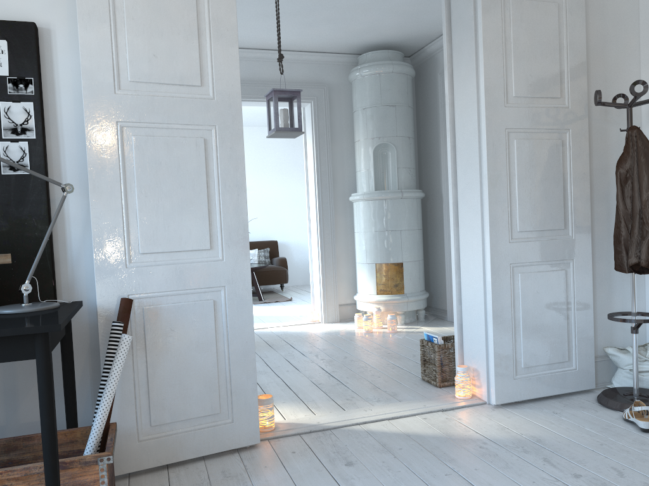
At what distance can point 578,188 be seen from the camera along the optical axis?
10.2 feet

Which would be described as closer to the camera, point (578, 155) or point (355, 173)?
point (578, 155)

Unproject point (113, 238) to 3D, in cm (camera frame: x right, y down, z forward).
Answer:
(-87, -6, 231)

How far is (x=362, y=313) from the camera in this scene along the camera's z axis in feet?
19.6

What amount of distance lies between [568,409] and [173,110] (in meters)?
2.45

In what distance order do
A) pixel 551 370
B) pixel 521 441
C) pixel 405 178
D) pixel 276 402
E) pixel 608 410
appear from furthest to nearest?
pixel 405 178
pixel 276 402
pixel 551 370
pixel 608 410
pixel 521 441

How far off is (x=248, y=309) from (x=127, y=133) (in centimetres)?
93

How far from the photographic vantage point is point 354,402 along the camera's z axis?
3.23 m

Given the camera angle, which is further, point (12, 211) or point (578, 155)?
point (578, 155)

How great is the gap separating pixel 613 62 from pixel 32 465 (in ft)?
11.5

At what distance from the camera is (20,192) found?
2295mm

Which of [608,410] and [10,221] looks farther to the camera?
[608,410]

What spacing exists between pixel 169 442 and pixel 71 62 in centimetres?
168

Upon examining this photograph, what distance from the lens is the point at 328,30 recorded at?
5148mm

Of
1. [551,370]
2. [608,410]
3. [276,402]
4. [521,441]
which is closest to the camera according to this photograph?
[521,441]

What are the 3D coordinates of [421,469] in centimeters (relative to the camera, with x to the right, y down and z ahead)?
(40, 89, 230)

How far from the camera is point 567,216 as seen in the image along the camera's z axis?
3.11m

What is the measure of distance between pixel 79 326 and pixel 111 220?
0.51 metres

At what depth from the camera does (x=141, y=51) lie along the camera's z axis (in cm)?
235

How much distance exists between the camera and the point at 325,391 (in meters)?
3.47

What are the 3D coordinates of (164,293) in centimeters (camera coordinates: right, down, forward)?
(-69, 17, 241)

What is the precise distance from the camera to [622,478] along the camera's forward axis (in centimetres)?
215

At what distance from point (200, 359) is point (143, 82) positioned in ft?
3.98
